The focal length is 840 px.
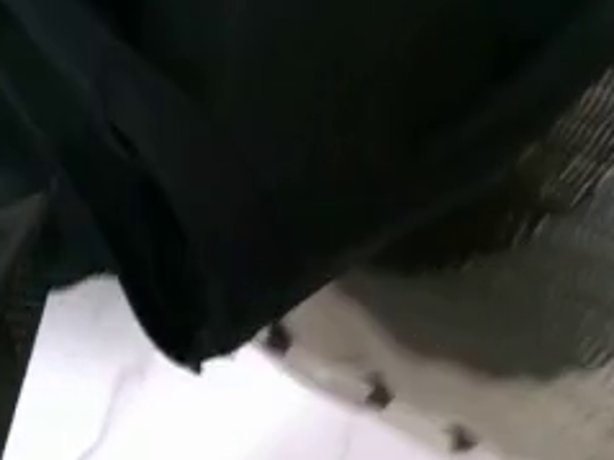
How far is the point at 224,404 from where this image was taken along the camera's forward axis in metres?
0.728

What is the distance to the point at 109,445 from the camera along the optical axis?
0.695m

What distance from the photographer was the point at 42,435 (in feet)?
2.195

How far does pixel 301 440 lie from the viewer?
0.774 m

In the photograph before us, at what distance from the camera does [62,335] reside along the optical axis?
2.142ft

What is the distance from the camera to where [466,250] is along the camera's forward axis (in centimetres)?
60.6

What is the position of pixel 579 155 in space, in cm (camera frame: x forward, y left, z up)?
(64.8, -21.2, 5.8)

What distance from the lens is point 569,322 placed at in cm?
49.3

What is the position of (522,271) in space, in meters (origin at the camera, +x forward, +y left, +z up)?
(0.563, -0.146, -0.028)

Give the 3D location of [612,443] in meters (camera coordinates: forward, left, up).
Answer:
(0.360, -0.133, -0.093)

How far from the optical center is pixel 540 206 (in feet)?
2.053

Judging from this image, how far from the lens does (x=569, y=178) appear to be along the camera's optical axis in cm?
63.6
